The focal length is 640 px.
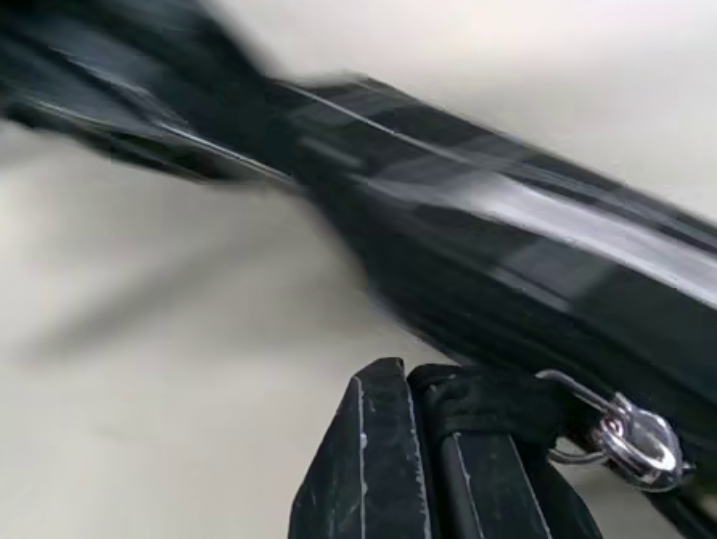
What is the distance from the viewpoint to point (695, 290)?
0.099 metres

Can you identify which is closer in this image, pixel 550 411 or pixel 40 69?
pixel 550 411

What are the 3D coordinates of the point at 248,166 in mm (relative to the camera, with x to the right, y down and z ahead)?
(-19, -18, 114)

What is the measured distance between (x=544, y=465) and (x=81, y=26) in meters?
0.101

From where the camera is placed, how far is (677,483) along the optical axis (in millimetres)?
84

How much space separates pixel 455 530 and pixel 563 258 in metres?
0.056

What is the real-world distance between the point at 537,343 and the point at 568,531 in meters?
0.038

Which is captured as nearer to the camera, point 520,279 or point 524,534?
point 524,534

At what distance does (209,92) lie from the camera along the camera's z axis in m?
0.113

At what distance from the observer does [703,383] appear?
0.084 meters

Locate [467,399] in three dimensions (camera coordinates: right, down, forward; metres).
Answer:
(0.013, 0.016, 0.077)

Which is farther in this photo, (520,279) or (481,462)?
(520,279)

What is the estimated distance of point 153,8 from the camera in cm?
11.4

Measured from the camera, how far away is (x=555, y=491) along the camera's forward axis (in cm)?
6.6

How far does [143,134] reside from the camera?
0.376 feet

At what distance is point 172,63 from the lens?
0.112 metres

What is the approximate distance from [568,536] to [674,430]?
3.3 cm
